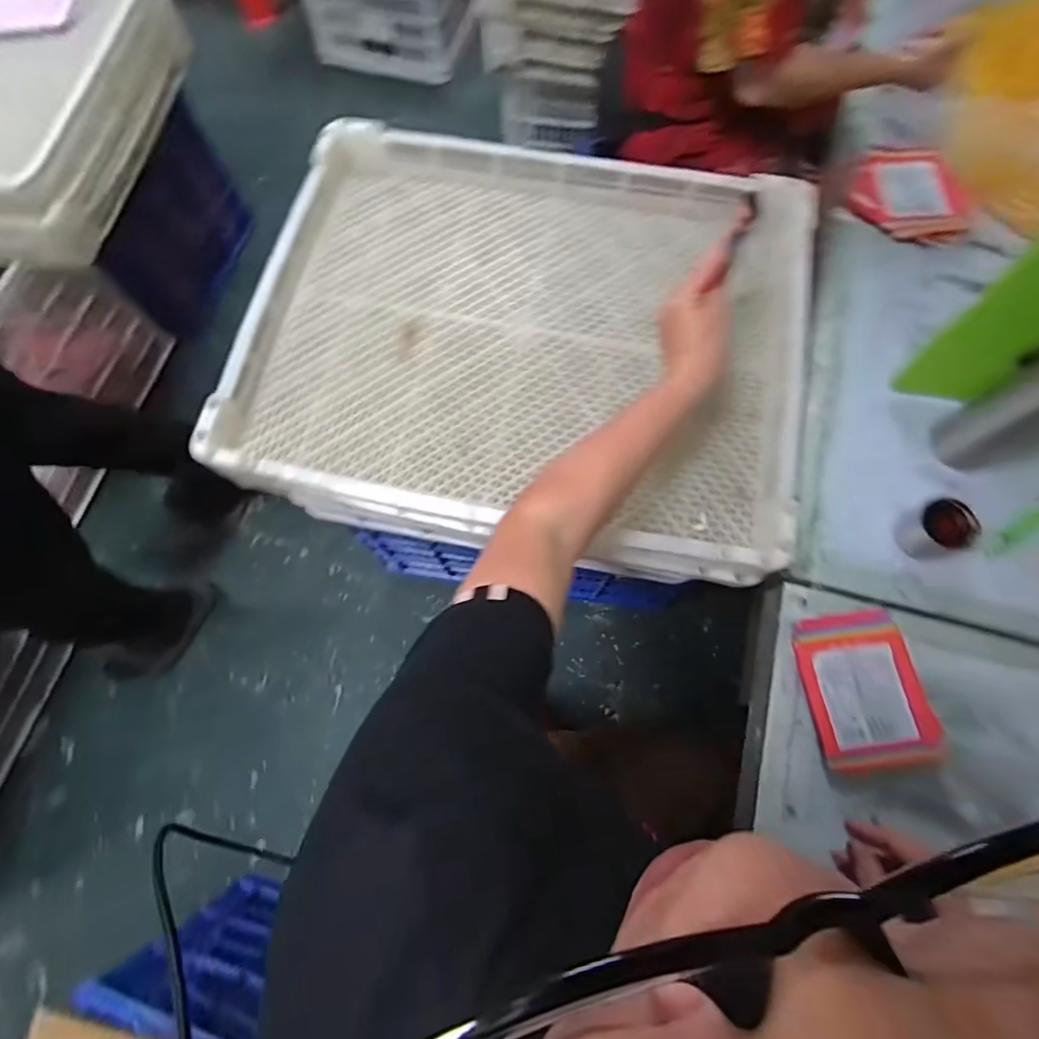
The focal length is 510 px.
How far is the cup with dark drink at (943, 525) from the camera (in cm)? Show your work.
Edge pixels: (894, 528), (981, 528)
Actual size ≈ 9.8 cm
Size in pixels = 981 - 894 = 87 px
Distance from the camera = focal length * actual size / size in pixels = 510 * 9.8 / 87 = 57.4 cm
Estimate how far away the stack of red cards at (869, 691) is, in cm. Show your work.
Edge pixels: (843, 613), (891, 770)
Actual size ≈ 17.0 cm
Size in pixels = sqrt((891 - 843)^2 + (770 - 613)^2) = 164 px
Distance from the camera = focal length * actual size / size in pixels = 510 * 17.0 / 164 = 52.9 cm
